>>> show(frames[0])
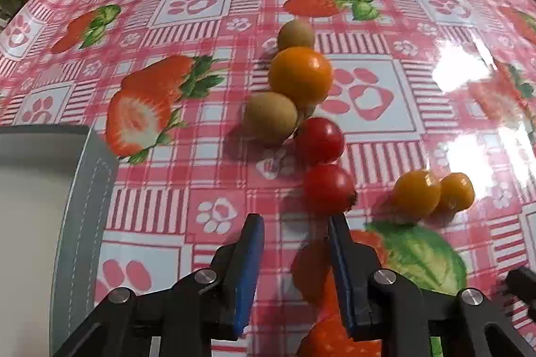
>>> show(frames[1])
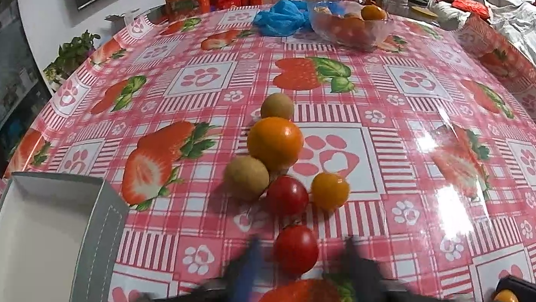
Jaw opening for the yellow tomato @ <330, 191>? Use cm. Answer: 2.4
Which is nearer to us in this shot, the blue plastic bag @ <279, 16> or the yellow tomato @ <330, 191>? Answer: yellow tomato
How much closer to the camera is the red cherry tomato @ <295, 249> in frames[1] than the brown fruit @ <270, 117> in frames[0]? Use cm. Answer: 2.8
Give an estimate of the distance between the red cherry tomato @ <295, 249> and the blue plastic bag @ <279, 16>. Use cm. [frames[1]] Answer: 33.9
